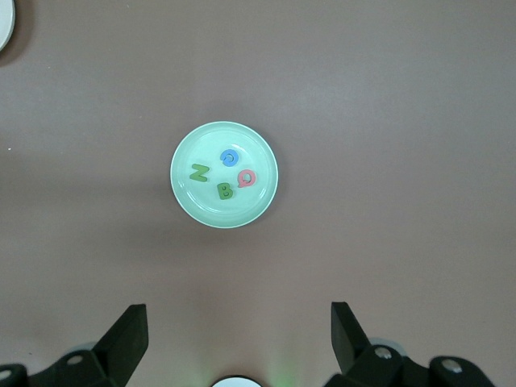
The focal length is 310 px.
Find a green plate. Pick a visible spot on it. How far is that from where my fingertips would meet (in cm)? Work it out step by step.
Where the fingertips would meet: at (239, 308), depth ≈ 16.4 cm
Green plate: at (224, 165), depth ≈ 59.2 cm
Forward = object depth - fingertip depth = 59.2 - 16.4 = 42.8 cm
Right of the fingertips ≈ -5.6 cm
Down from the fingertips ≈ -11.5 cm
Straight-line distance = √(forward² + right² + down²) = √(42.8² + (-5.6)² + (-11.5)²) = 44.7 cm
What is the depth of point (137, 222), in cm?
61.9
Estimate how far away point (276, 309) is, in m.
0.65
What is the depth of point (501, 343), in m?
0.65
